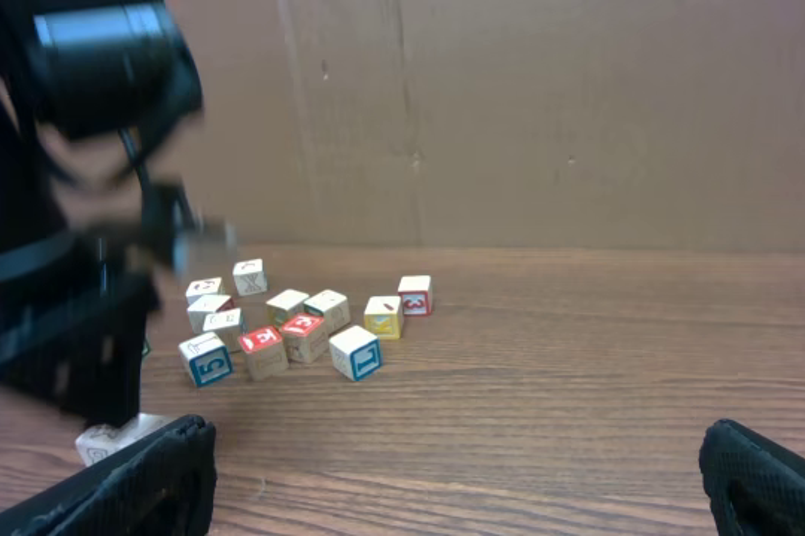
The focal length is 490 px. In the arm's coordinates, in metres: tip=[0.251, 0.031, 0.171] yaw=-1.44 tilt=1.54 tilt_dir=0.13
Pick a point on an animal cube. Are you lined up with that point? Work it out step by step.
Animal cube: at (354, 344)
Where the gripper would land if lowered vertically: below the picture
Gap right in the picture ≈ -0.103 m
Gap up in the picture ≈ 0.257 m
Picture right, in the arm's axes = (cos(yaw), sin(yaw)) = (cos(-1.44), sin(-1.44)) = (0.130, -0.991)
Picture up, in the arm's axes = (-sin(yaw), cos(yaw)) = (0.991, 0.130)
Move = gap right · picture right + gap up · picture up = -0.103 · (0.130, -0.991) + 0.257 · (0.991, 0.130) = (0.241, 0.135) m
Target = tip + move = (0.251, 0.031) + (0.241, 0.135) = (0.492, 0.166) m
Length of the move = √(0.241² + 0.135²) = 0.276 m
Lined up (within 0.02 m)? 0.276 ≥ 0.02, so no
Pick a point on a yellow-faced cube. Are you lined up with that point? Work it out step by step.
Yellow-faced cube: at (383, 307)
Where the gripper would land if lowered vertically: below the picture
Gap right in the picture ≈ -0.090 m
Gap up in the picture ≈ 0.316 m
Picture right, in the arm's axes = (cos(yaw), sin(yaw)) = (cos(-1.44), sin(-1.44)) = (0.130, -0.991)
Picture up, in the arm's axes = (-sin(yaw), cos(yaw)) = (0.991, 0.130)
Move = gap right · picture right + gap up · picture up = -0.090 · (0.130, -0.991) + 0.316 · (0.991, 0.130) = (0.301, 0.130) m
Target = tip + move = (0.251, 0.031) + (0.301, 0.130) = (0.552, 0.161) m
Length of the move = √(0.301² + 0.130²) = 0.328 m
Lined up (within 0.02 m)? 0.328 ≥ 0.02, so no
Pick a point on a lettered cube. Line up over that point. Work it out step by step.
Lettered cube: at (304, 328)
Where the gripper would land if lowered vertically: below the picture
Gap right in the picture ≈ -0.152 m
Gap up in the picture ≈ 0.282 m
Picture right, in the arm's axes = (cos(yaw), sin(yaw)) = (cos(-1.44), sin(-1.44)) = (0.130, -0.991)
Picture up, in the arm's axes = (-sin(yaw), cos(yaw)) = (0.991, 0.130)
Move = gap right · picture right + gap up · picture up = -0.152 · (0.130, -0.991) + 0.282 · (0.991, 0.130) = (0.260, 0.187) m
Target = tip + move = (0.251, 0.031) + (0.260, 0.187) = (0.511, 0.218) m
Length of the move = √(0.260² + 0.187²) = 0.320 m
Lined up before the move (within 0.02 m)? 0.320 ≥ 0.02, so no
